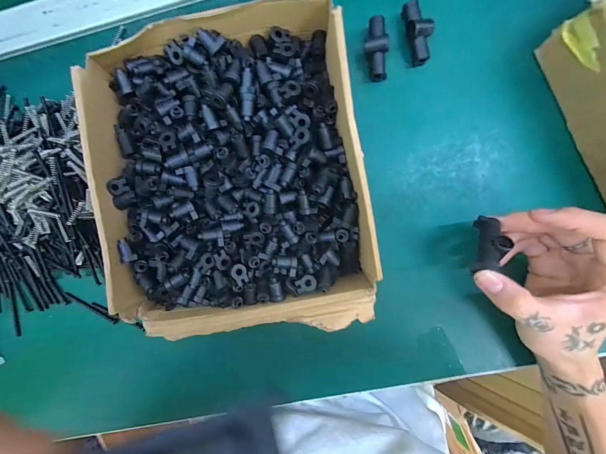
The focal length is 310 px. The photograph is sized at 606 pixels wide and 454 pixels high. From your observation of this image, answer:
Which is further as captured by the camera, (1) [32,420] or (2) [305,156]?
(1) [32,420]

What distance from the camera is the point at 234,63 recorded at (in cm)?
24.1

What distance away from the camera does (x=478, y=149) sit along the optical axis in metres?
0.298

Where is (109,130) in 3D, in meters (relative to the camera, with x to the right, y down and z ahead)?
(-0.161, -0.079, 0.253)

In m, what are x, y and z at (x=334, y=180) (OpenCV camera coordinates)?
(0.023, -0.036, 0.247)

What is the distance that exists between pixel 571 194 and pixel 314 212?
23.4 cm

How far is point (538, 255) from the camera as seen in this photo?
271 millimetres

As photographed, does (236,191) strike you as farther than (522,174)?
No

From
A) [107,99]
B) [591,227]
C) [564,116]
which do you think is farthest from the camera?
[564,116]

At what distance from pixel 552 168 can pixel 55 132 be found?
0.456 meters

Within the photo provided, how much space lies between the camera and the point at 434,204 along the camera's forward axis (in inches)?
11.87

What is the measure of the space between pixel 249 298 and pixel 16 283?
9.97 inches

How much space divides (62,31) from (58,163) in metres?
0.151

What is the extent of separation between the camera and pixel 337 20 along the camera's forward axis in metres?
0.223

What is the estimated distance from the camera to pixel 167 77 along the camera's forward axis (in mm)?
245

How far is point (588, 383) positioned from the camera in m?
0.246

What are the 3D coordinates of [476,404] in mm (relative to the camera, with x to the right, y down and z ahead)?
(281, 292, 524)

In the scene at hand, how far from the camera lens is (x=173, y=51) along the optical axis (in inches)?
9.86

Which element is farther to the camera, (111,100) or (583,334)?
(111,100)

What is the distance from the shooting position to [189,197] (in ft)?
0.831

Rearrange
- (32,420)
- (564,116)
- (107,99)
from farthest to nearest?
(32,420), (564,116), (107,99)

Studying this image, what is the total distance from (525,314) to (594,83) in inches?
7.11

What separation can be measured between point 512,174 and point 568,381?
17.4 cm
